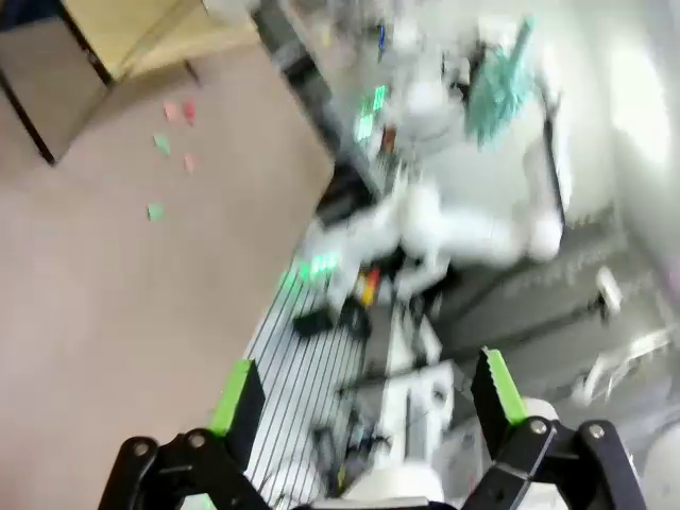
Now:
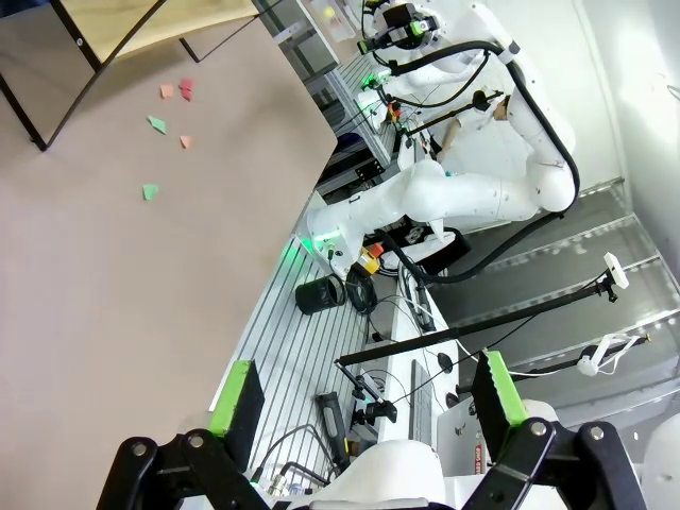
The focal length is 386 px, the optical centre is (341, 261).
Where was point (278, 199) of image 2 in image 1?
[278, 225]
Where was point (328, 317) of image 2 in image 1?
[324, 348]
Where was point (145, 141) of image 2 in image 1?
[149, 162]
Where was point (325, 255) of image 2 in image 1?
[321, 285]
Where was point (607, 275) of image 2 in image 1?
[598, 297]
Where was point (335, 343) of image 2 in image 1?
[330, 375]
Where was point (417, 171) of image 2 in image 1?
[412, 200]
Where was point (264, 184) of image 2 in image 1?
[264, 210]
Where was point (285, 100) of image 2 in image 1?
[284, 128]
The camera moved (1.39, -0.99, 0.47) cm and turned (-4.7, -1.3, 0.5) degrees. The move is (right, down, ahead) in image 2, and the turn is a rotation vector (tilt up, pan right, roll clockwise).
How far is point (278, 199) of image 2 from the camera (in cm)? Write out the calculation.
Same point in image 1: (278, 225)
Lens distortion: small
With the camera's turn undone = (278, 225) rotated by (4.7, 1.3, -0.5) degrees = (286, 193)
Parallax in x = 286 - 278 = 8 px, too small to triangulate
Estimated depth ≈ 75.6 cm
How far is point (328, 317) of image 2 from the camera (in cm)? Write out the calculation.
Same point in image 1: (324, 348)
Lens distortion: small
With the camera's turn undone = (324, 348) rotated by (4.7, 1.3, -0.5) degrees = (334, 315)
Parallax in x = 334 - 328 = 6 px, too small to triangulate
Estimated depth ≈ 105.6 cm
